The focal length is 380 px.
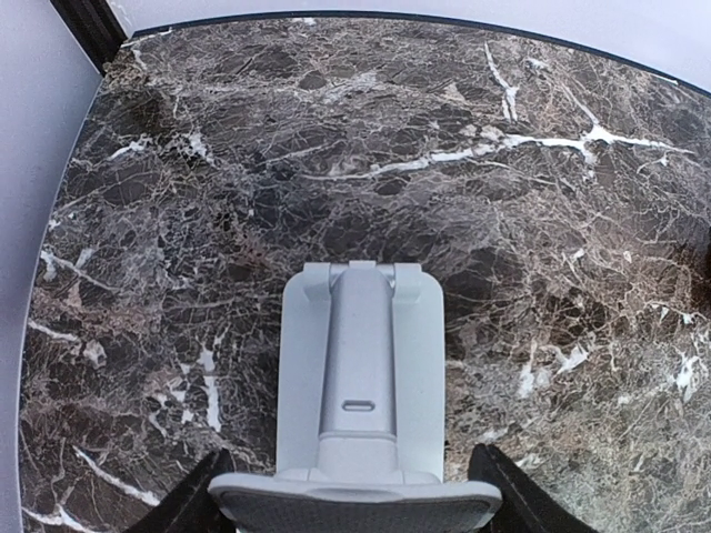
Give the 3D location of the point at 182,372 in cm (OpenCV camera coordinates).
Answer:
(-7.9, 5.0, 16.7)

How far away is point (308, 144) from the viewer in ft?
0.658

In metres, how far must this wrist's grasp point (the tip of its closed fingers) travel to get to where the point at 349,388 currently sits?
0.023

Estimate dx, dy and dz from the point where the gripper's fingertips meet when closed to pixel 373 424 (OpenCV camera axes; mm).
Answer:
(5, -12, 3)

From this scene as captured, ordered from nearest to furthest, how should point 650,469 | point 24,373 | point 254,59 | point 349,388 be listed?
point 349,388
point 650,469
point 24,373
point 254,59

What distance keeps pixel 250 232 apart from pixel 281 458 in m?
0.108

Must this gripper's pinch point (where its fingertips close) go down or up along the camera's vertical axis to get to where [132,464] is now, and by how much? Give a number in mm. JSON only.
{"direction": "down", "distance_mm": 45}

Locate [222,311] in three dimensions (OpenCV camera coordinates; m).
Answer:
(-0.059, 0.021, 0.175)

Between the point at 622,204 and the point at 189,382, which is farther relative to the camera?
the point at 622,204

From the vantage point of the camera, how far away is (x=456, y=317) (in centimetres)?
17.2

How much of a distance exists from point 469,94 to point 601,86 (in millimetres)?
117

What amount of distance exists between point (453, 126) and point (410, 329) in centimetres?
12.4

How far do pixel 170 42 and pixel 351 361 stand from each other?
26.8 centimetres

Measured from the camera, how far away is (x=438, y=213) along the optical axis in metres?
0.187

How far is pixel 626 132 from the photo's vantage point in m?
0.203

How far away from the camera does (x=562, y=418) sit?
0.156 metres

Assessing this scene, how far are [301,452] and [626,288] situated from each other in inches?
7.40

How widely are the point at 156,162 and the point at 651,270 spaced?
302 mm

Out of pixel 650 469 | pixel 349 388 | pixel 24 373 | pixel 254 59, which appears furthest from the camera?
pixel 254 59

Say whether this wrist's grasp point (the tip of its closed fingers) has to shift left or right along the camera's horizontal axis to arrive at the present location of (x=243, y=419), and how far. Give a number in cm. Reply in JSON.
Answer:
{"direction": "left", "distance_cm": 4.9}

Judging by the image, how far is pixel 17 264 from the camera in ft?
0.632

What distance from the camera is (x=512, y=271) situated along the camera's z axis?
17.8 centimetres

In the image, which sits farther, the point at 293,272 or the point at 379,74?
the point at 379,74

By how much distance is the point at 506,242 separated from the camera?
0.182 meters

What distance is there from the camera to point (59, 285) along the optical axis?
0.180 meters

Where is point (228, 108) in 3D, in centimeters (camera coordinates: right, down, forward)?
(-7.2, -9.7, 21.0)

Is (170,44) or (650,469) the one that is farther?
(170,44)
